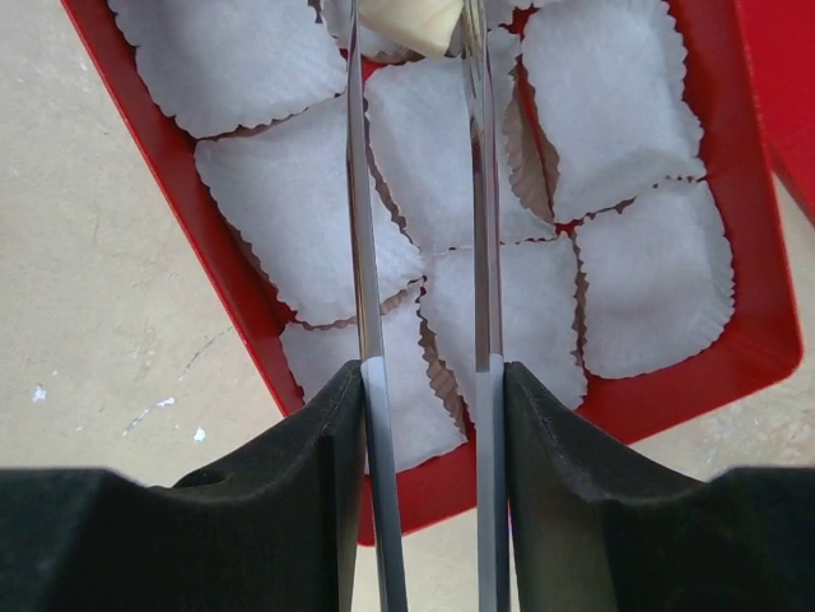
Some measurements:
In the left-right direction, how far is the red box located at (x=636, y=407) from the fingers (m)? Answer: Roughly 0.09m to the right for the red box located at (x=636, y=407).
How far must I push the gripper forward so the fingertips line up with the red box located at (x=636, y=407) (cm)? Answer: About 4cm, forward only.
